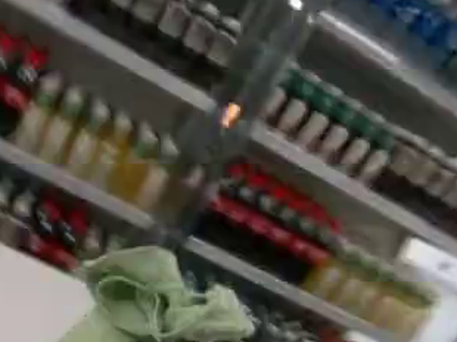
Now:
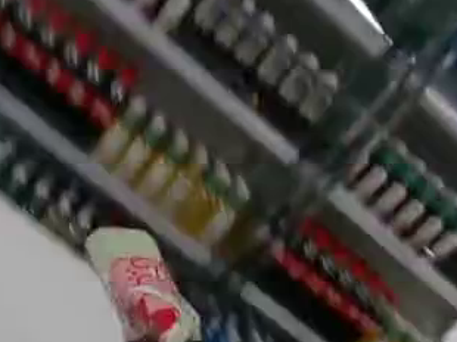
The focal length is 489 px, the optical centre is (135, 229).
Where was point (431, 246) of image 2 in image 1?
[361, 167]
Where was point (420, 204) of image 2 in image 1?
[344, 128]
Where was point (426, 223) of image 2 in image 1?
[353, 146]
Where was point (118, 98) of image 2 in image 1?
[29, 80]
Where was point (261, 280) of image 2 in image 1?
[207, 231]
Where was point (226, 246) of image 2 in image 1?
[164, 206]
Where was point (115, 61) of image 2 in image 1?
[19, 44]
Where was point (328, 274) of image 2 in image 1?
[268, 213]
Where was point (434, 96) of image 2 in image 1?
[332, 18]
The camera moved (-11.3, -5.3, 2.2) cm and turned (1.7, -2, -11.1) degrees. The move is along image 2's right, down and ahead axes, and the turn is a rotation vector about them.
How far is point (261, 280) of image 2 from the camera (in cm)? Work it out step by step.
Same point in image 1: (207, 231)
Lens distortion: small
Without the rotation = (207, 231) rotated by (-1.7, 2, 11.1) degrees = (221, 261)
Disparity in x = 221 - 261 = -40 px
Pixels from centre = 221 - 135 = 86 px
Depth = (focal length * move right - pixels from centre * move ahead) / disparity = (489 * (-11.3) - 86 * 2.2) / (-40) = (-5525.7 - 189.2) / (-40) = -5714.9 / (-40) = 142.9 cm
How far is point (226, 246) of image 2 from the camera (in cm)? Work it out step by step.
Same point in image 1: (164, 206)
Lens distortion: small
Without the rotation = (164, 206) rotated by (-1.7, 2, 11.1) degrees = (184, 228)
Disparity in x = 184 - 226 = -42 px
Pixels from centre = 184 - 135 = 49 px
Depth = (focal length * move right - pixels from centre * move ahead) / disparity = (489 * (-11.3) - 49 * 2.2) / (-42) = (-5525.7 - 107.8) / (-42) = -5633.5 / (-42) = 134.1 cm
